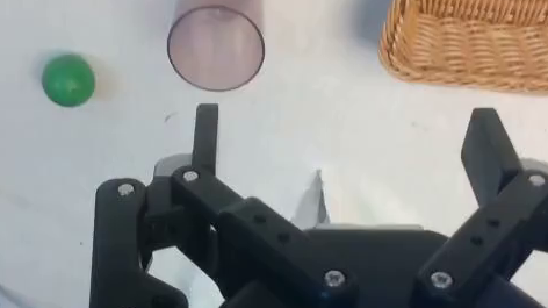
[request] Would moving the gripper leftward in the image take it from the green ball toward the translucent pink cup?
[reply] No.
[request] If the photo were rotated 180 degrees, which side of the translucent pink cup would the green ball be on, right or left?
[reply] Right.
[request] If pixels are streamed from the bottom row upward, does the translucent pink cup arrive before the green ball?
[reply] No.
